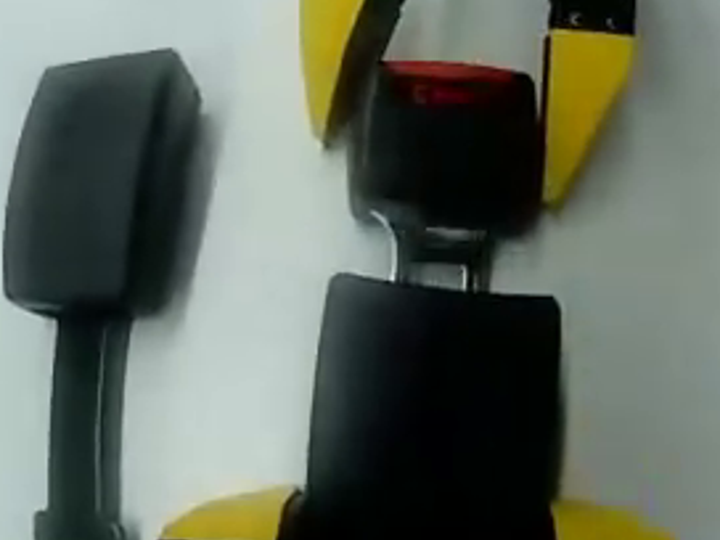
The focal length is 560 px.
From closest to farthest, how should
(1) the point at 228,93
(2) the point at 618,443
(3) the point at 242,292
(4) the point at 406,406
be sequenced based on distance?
(4) the point at 406,406
(2) the point at 618,443
(3) the point at 242,292
(1) the point at 228,93

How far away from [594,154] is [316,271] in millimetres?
93

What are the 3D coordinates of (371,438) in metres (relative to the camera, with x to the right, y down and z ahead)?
(0.002, 0.032, 0.104)

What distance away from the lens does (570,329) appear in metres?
0.142

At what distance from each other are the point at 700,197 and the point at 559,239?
0.054m

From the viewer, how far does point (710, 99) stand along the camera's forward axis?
0.171 meters

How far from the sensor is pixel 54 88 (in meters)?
0.146

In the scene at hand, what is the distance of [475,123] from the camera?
0.451 feet

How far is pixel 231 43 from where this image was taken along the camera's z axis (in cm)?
18.6

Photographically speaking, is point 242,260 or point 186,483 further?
point 242,260

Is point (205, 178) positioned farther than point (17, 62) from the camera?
No

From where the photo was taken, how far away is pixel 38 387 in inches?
5.57

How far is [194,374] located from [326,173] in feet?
0.225

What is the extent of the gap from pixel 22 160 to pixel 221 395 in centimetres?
8.9

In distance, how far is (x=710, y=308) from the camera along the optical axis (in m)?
0.142

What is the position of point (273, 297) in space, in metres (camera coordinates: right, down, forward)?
(-0.023, 0.008, 0.149)

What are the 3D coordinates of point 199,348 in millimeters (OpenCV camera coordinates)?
(-42, 21, 144)

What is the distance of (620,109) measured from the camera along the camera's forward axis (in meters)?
0.170

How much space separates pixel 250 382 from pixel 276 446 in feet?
0.058

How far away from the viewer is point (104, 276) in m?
0.134

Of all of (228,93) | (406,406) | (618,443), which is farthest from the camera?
(228,93)

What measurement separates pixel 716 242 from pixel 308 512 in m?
0.140

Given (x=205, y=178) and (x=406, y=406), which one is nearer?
(x=406, y=406)
